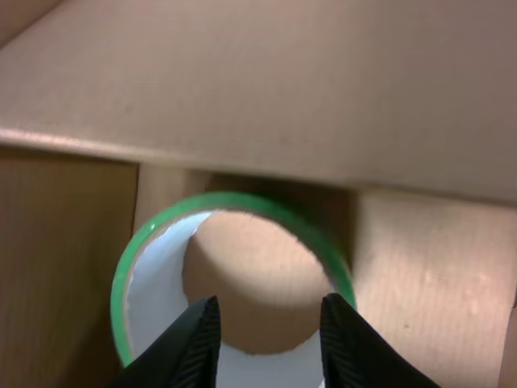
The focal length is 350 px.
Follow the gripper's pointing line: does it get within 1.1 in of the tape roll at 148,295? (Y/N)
N
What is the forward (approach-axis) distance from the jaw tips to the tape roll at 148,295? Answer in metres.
0.041
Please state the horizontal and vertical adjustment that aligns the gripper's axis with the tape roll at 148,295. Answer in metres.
left: 0.051, then down: 0.027
